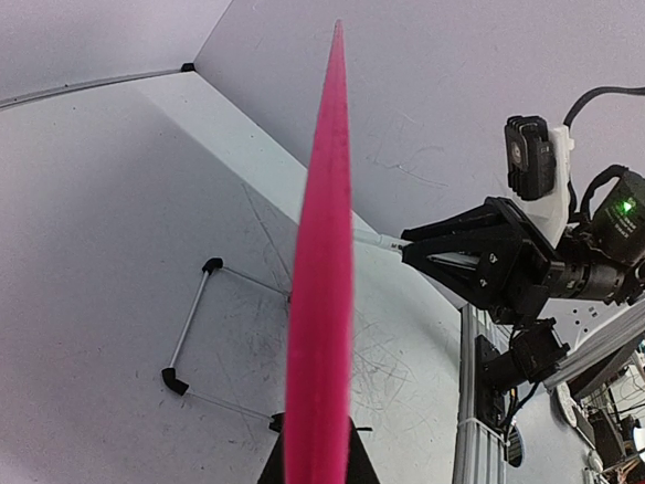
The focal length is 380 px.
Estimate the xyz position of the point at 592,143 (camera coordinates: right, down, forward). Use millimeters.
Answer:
(470, -170, 523)

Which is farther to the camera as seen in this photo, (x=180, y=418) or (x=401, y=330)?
(x=401, y=330)

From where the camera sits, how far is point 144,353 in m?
0.278

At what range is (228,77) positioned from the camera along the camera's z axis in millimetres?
673

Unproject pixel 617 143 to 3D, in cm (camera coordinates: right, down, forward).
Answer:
(52.0, -17.2, 50.4)

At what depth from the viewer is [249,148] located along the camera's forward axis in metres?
0.590

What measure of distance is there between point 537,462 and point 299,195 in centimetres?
63.8

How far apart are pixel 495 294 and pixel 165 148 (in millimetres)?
421

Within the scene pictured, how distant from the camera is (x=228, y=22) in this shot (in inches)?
24.80

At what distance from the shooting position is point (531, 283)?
232mm

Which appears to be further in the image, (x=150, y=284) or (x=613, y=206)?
(x=150, y=284)

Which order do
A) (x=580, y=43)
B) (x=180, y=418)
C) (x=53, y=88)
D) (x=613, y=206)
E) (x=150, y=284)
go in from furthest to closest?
(x=580, y=43)
(x=53, y=88)
(x=150, y=284)
(x=180, y=418)
(x=613, y=206)

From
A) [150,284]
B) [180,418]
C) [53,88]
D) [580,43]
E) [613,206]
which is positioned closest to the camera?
[613,206]

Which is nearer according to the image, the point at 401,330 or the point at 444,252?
the point at 444,252

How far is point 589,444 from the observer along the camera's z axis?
717 mm

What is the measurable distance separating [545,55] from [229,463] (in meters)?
0.696

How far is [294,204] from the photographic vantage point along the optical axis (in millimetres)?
568

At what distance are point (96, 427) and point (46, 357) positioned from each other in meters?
0.064

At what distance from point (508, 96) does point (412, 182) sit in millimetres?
231

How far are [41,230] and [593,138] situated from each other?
2.567ft

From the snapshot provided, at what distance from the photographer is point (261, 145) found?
2.041 ft

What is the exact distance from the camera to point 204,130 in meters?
0.542

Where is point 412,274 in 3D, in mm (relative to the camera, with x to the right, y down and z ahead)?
(164, 60, 673)
